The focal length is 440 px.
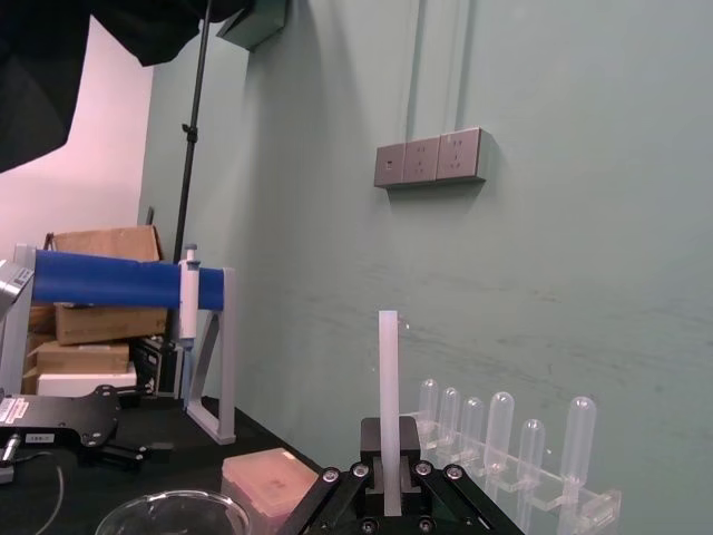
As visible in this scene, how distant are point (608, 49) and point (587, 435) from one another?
623 millimetres

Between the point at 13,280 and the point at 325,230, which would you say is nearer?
the point at 13,280

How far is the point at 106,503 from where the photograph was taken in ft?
1.600

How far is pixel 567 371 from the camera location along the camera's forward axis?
2.137 feet

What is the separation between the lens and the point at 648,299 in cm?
58.0

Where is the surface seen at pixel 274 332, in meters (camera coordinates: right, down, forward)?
(-0.251, 0.169, 1.279)

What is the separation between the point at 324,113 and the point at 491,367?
79.5 centimetres

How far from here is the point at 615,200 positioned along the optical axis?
2.035ft

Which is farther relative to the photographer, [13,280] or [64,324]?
[64,324]

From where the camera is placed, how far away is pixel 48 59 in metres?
1.116

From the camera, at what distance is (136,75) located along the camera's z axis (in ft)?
7.919

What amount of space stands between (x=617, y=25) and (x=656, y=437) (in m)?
0.580

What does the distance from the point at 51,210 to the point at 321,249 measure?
6.016ft

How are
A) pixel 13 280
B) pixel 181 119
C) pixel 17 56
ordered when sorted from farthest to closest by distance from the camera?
pixel 181 119 > pixel 17 56 > pixel 13 280

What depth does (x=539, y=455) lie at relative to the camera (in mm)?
268

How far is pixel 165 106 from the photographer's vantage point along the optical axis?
2.264 metres

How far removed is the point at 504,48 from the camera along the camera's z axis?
77.5cm

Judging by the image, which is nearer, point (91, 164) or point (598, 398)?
point (598, 398)

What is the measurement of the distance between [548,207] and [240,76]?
1.314 metres

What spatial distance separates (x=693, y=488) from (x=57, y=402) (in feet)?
2.341

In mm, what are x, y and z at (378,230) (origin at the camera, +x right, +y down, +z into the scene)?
(39, -99, 983)

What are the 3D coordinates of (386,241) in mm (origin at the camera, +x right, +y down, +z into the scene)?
(55, -73, 961)

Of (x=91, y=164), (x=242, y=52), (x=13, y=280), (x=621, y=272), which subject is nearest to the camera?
(x=13, y=280)
